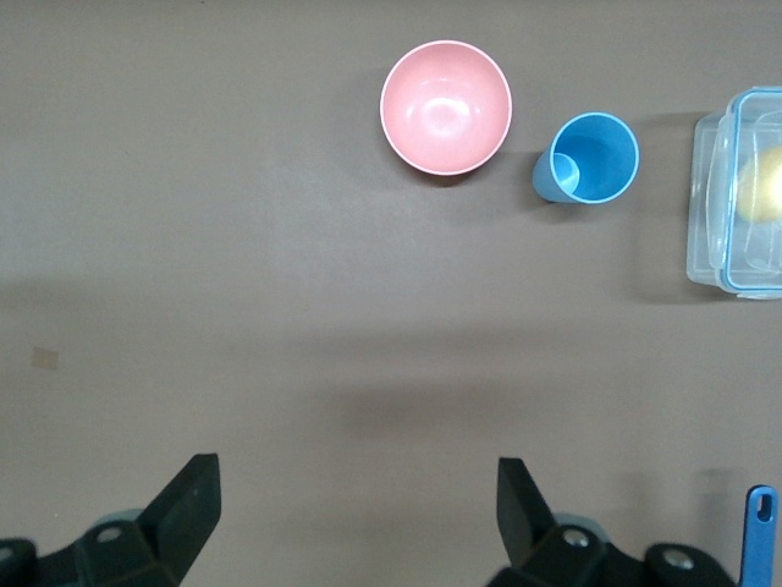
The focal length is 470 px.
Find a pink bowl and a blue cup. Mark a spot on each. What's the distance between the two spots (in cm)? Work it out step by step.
Pink bowl: pixel (446, 107), depth ≈ 52.2 cm
Blue cup: pixel (588, 165), depth ≈ 51.3 cm
Offset in the image plane ≈ 16.8 cm
Depth offset = 52.2 − 51.3 = 0.9 cm
Distance = √(offset in the image plane² + depth offset²) = √(16.8² + 0.9²) = 16.8 cm
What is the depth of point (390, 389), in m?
0.56
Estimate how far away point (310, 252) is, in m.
0.55
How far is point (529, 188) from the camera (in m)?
0.54
